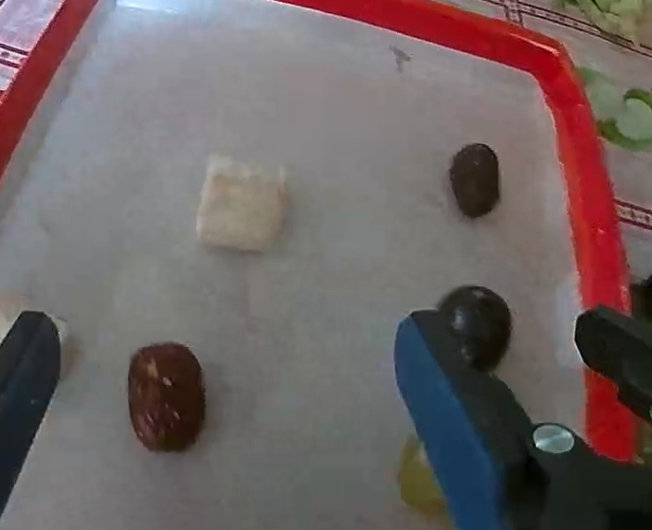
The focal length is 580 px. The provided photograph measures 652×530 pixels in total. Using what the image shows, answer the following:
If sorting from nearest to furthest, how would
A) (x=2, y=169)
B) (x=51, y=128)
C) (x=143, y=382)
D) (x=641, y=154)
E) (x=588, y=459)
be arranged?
1. (x=588, y=459)
2. (x=143, y=382)
3. (x=2, y=169)
4. (x=51, y=128)
5. (x=641, y=154)

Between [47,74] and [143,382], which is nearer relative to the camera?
[143,382]

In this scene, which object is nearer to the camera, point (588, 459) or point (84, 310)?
point (588, 459)

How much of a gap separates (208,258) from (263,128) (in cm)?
5.5

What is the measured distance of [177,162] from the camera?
0.188 metres

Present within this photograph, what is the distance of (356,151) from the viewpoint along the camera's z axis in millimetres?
206

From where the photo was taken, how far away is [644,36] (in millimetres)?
277

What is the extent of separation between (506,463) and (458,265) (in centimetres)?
11.9

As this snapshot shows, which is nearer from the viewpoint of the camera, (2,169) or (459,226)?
(2,169)

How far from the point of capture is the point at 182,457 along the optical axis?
0.485ft

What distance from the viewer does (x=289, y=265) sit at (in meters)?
0.180

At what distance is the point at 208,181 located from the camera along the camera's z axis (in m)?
0.161

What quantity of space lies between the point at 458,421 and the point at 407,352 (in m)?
0.025

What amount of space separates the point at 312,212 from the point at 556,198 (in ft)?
0.316

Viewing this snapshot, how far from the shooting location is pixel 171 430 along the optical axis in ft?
0.452

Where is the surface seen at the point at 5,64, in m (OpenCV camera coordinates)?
(-0.124, -0.076, 0.192)

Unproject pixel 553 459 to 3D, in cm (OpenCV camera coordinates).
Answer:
(3.5, 3.0, 8.0)

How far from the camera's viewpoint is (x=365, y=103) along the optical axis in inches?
8.54

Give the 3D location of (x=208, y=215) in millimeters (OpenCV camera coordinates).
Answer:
(-33, -14, 162)

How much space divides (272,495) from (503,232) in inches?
4.68

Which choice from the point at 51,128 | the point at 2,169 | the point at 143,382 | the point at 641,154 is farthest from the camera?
the point at 641,154

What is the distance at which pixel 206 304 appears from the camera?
169 mm
